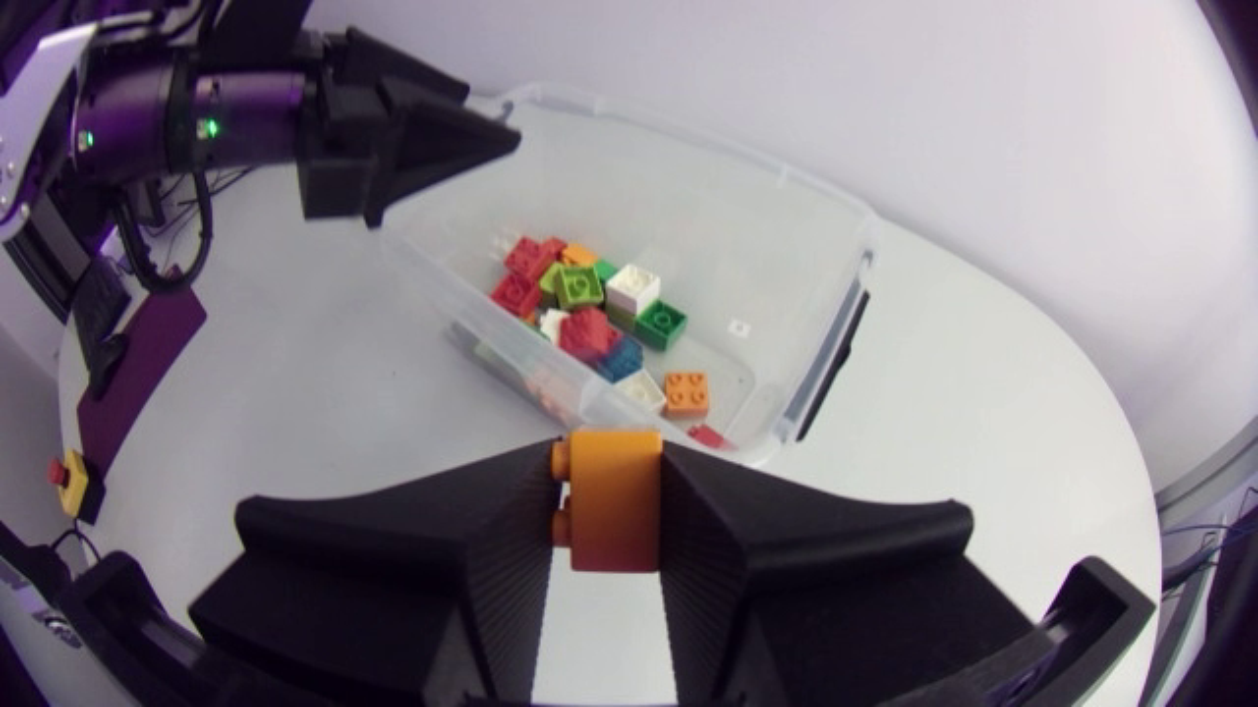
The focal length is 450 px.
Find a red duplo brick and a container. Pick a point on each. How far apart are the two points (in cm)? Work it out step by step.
Red duplo brick: pixel (586, 334), depth ≈ 33.0 cm
Container: pixel (622, 183), depth ≈ 32.5 cm
Gap across the image ≈ 11.7 cm
Depth gap = 33.0 − 32.5 = 0.5 cm
Total distance = √(gap across the image² + depth gap²) = √(11.7² + 0.5²) = 11.7 cm
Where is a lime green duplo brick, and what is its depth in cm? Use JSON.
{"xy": [578, 287], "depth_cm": 35.7}
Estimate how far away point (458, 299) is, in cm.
19.2
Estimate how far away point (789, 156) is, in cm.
51.6
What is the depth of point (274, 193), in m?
0.559
